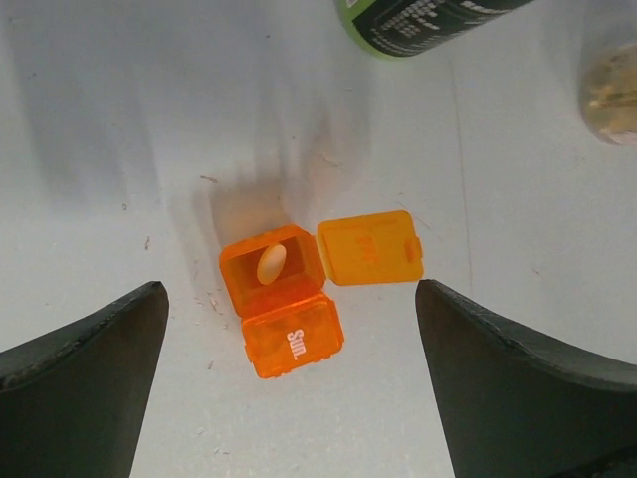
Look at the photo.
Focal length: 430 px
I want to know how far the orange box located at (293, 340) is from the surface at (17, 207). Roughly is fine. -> 121 mm
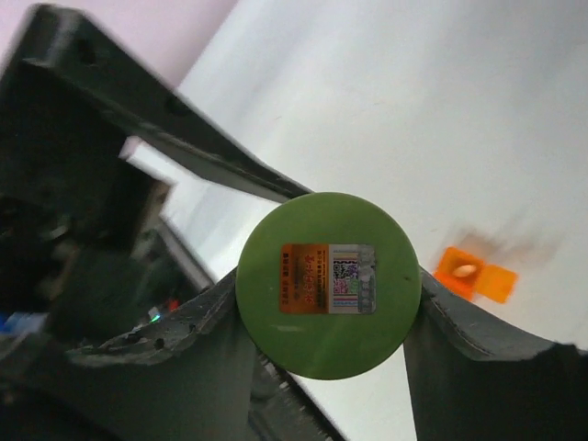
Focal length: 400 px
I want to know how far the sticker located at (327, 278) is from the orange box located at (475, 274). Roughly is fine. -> 293 mm
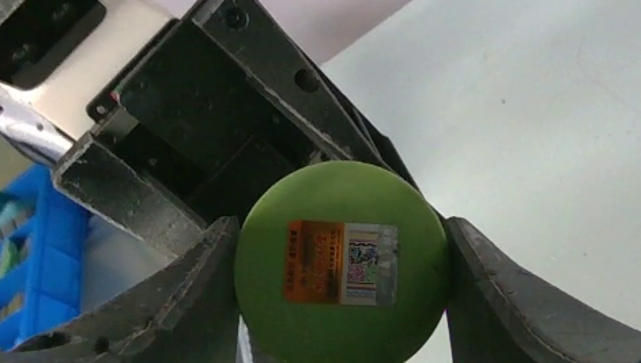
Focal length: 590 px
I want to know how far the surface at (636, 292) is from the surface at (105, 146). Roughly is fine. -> 402 mm
